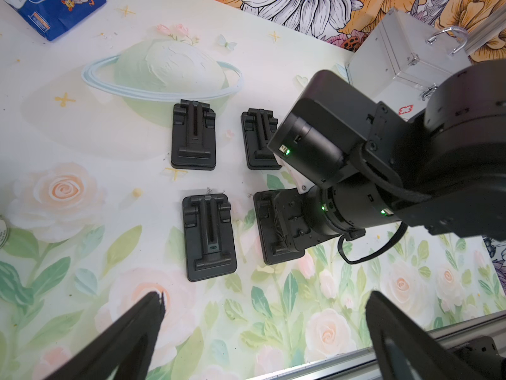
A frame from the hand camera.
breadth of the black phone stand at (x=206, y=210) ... 2.7 inches
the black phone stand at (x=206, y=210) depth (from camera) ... 12.3 inches
